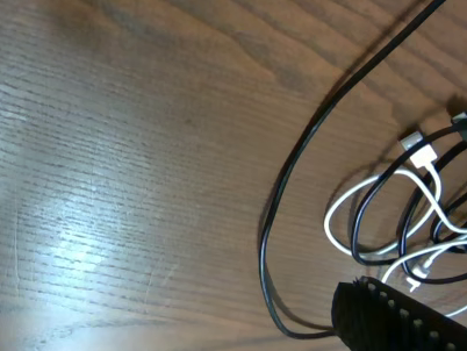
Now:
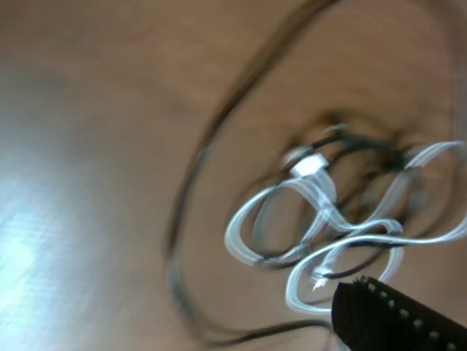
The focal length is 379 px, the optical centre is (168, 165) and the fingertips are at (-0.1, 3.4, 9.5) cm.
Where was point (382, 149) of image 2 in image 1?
out of view
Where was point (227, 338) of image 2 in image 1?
[305, 332]
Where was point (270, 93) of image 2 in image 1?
[392, 73]
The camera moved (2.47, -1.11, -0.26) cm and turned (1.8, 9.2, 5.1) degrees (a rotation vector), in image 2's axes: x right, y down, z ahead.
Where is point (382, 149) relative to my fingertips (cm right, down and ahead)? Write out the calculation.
Same point in image 1: out of view, so can't triangulate
Depth ≈ 29.6 cm
Right of the camera ≈ 16.9 cm
Down from the camera ≈ -1.3 cm
Offset = (right, down, depth) − fingertips = (16.9, -1.3, 29.6) − (-0.1, 3.4, 9.5) = (17.0, -4.7, 20.1) cm
Between the fingers? no
